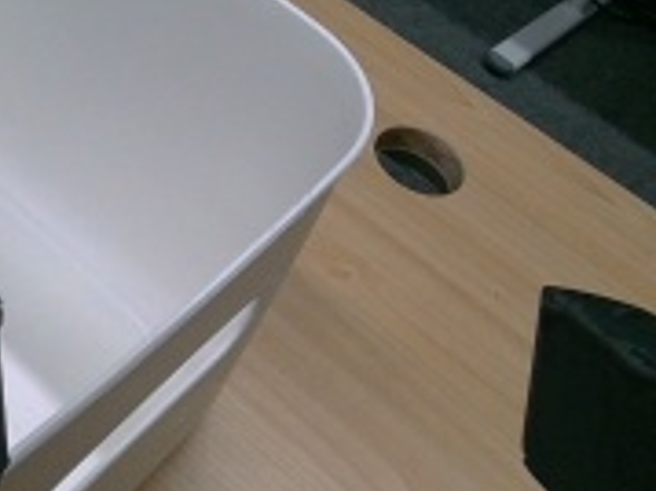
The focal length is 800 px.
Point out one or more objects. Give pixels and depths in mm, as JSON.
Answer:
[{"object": "white bin", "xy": [232, 119], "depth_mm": 249}]

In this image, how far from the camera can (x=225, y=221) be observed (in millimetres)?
271

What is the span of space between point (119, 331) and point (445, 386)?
0.138 m

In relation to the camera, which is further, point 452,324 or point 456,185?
point 456,185

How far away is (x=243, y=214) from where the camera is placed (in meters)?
0.264

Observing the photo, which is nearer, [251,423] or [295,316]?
[251,423]

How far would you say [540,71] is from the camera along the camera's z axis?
182.9 cm

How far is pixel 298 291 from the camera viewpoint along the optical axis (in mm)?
346

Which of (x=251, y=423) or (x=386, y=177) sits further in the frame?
(x=386, y=177)

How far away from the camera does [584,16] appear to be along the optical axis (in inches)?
77.61

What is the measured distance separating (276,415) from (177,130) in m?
0.116

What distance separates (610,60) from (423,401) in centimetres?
179.3

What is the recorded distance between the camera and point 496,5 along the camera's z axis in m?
1.968

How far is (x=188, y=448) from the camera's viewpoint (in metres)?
0.282

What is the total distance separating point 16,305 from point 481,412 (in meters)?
0.195

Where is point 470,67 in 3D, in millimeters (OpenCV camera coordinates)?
(291, -373, 1769)

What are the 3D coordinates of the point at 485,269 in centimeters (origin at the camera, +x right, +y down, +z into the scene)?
(7.3, 1.2, 39.6)

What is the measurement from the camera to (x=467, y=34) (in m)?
1.848
